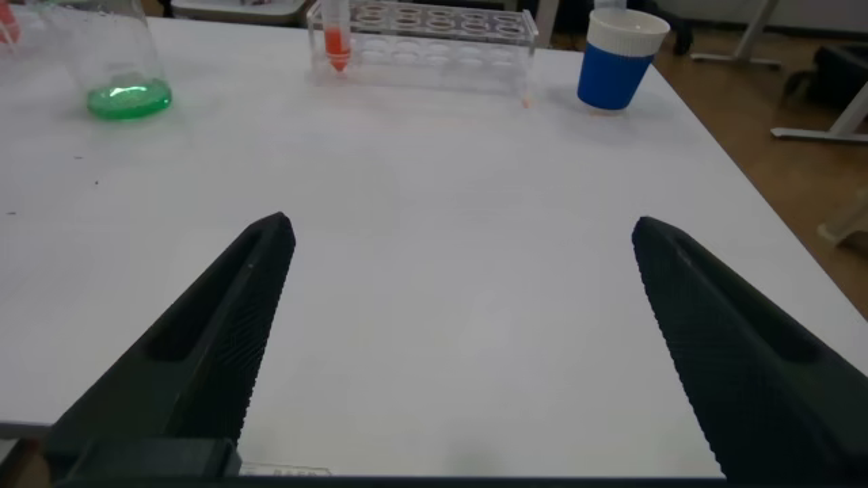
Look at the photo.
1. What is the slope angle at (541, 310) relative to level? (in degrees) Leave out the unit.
0
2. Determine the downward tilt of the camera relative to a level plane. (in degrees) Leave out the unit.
44
